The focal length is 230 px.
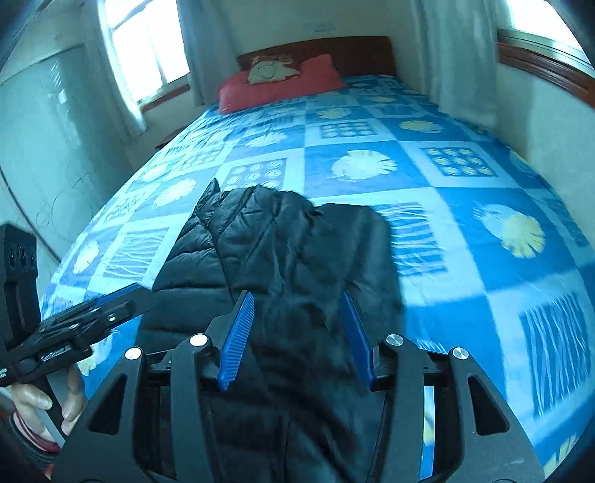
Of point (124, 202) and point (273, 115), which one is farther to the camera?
point (273, 115)

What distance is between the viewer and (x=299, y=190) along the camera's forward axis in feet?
1.47

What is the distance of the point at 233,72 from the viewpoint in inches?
54.13

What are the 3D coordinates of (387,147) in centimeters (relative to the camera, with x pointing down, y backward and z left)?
(-23.8, -51.4, -22.7)

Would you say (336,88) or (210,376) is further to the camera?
(336,88)

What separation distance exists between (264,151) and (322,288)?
1.641 ft

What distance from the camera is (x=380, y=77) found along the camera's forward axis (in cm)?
123.3

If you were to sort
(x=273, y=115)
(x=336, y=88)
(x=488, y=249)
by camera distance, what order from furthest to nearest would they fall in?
1. (x=336, y=88)
2. (x=273, y=115)
3. (x=488, y=249)

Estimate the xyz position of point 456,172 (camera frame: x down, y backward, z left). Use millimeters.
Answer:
(-153, -400, -350)

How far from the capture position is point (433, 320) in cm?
22.1

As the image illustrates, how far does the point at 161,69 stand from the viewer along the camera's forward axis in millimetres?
1442

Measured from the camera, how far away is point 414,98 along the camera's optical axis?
0.86 meters

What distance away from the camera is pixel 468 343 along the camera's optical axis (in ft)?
0.61

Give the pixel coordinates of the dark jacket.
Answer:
(282,252)

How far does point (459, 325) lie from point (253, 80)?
1.57m

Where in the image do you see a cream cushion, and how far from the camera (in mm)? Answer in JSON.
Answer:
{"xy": [272, 68], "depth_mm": 1155}

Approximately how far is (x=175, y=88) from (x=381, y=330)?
2385 mm

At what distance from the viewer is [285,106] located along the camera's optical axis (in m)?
1.02

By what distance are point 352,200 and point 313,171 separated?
14.1 centimetres
